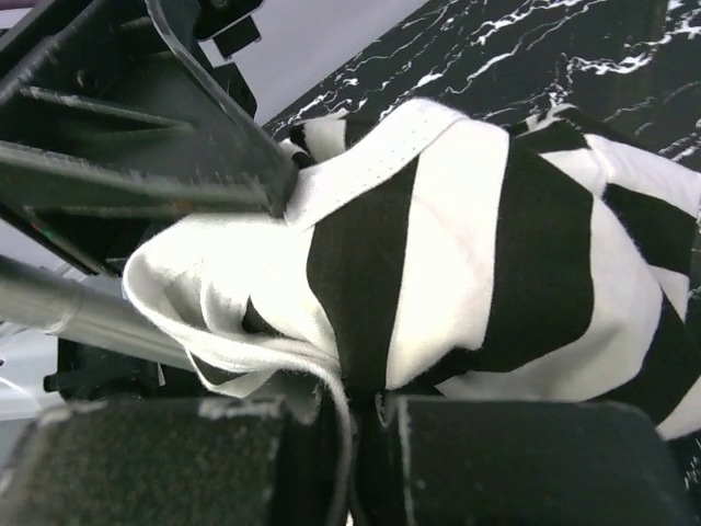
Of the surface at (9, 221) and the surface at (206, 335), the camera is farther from the surface at (9, 221).
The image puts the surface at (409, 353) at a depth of 8 cm.
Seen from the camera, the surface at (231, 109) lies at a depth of 11 cm.
